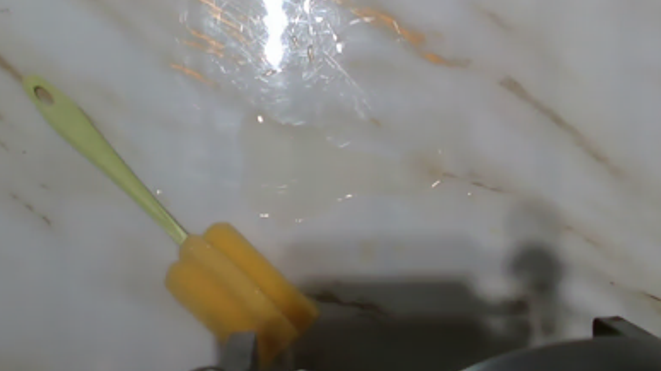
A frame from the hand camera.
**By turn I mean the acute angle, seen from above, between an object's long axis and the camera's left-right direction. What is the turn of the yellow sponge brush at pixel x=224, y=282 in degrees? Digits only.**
41

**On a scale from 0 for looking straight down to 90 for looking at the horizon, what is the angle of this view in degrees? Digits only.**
5

